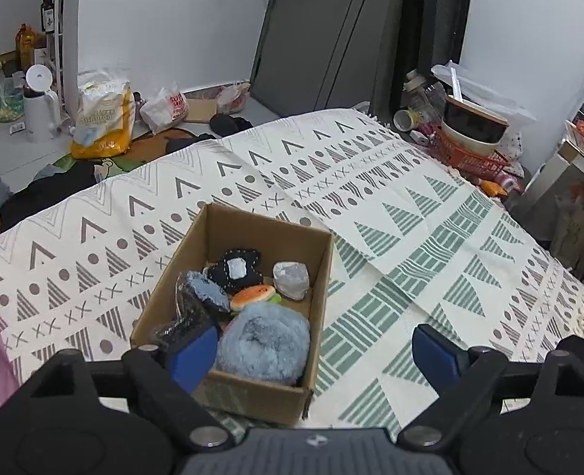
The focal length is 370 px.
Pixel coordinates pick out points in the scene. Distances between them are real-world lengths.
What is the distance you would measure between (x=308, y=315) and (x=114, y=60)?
1278mm

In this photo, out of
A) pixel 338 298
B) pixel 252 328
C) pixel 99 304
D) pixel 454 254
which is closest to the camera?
pixel 252 328

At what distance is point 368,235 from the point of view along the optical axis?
56.0cm

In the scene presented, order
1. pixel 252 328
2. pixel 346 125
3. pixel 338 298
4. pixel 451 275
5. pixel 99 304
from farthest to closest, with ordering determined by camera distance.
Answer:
pixel 346 125 → pixel 451 275 → pixel 338 298 → pixel 99 304 → pixel 252 328

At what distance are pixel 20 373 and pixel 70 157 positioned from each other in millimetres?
1124

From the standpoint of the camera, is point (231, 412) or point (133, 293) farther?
point (133, 293)

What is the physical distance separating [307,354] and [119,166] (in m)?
1.142

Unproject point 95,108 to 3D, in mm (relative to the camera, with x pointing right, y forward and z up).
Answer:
(-685, 1075, 443)

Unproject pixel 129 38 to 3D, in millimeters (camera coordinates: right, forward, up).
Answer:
(-632, 1143, 754)

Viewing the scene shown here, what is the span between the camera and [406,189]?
66.6 cm

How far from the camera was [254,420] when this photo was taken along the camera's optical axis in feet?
1.046

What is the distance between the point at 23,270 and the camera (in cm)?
37.6

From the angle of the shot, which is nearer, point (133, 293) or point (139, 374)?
point (139, 374)

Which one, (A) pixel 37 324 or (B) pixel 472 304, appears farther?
(B) pixel 472 304

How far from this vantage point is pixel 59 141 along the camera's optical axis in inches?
47.26

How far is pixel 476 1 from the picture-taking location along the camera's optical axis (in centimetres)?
88.9

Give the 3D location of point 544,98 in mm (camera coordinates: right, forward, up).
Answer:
(774, 871, 438)

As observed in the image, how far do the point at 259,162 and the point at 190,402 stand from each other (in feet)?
1.913

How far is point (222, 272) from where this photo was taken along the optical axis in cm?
41.9

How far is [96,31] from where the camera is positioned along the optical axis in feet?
3.357

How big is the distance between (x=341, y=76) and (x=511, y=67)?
2.308 ft

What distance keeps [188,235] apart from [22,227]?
0.281 m

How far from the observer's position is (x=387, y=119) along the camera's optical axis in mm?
953
